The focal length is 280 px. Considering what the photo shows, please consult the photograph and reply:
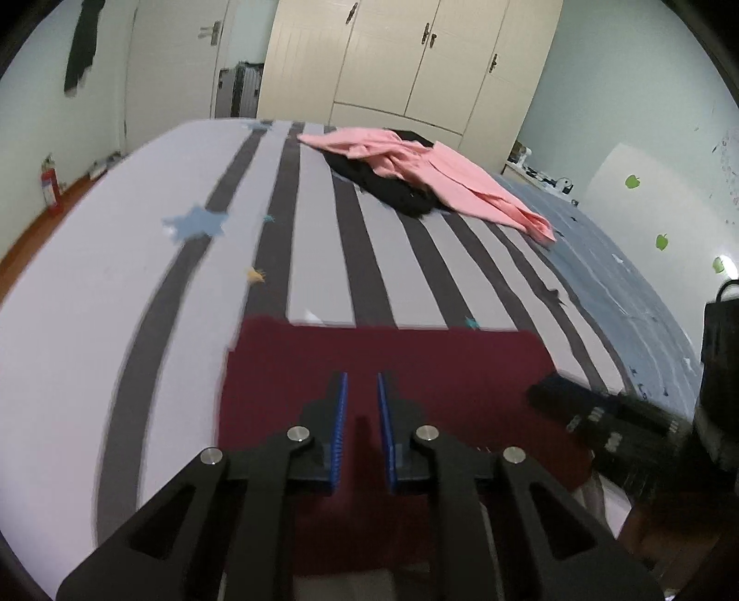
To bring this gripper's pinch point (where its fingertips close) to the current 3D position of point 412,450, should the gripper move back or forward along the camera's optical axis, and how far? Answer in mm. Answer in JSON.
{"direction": "back", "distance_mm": 60}

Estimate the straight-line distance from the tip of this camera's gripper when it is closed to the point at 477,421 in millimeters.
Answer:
112

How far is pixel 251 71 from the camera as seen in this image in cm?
103.9

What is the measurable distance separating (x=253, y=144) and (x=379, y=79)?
39.35 inches

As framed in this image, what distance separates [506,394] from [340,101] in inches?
58.22

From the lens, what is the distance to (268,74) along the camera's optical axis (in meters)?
0.99

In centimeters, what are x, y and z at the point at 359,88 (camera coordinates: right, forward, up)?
(-1.7, 113.7, 107.1)

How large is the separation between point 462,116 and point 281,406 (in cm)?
170.9

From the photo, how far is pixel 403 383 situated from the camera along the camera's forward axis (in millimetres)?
190

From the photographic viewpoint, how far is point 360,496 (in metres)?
0.13

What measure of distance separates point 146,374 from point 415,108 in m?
1.60

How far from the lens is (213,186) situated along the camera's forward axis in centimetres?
38.5

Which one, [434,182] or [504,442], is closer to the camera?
[504,442]

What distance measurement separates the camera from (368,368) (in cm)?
19.1

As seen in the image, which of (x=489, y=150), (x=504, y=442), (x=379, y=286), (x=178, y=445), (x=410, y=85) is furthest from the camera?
(x=489, y=150)

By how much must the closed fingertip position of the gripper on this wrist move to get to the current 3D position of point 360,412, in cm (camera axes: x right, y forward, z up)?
(-0.1, 3.9, -3.5)

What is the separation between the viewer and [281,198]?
0.39 meters

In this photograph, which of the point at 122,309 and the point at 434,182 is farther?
the point at 434,182

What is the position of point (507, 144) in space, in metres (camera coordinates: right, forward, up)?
(0.926, 1.441, 0.999)

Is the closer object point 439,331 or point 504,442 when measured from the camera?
point 504,442

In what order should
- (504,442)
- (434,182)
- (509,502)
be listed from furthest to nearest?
(434,182) > (504,442) > (509,502)

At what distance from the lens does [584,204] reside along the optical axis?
3.806ft

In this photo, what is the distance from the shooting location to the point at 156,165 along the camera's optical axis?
0.41m

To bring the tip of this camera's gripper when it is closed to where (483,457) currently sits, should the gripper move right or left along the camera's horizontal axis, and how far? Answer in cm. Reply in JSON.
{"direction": "right", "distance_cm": 3.3}

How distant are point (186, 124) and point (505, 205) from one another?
93.6 centimetres

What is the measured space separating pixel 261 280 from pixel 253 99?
4.782 feet

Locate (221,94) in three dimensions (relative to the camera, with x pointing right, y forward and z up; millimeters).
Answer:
(-762, 1085, 1119)
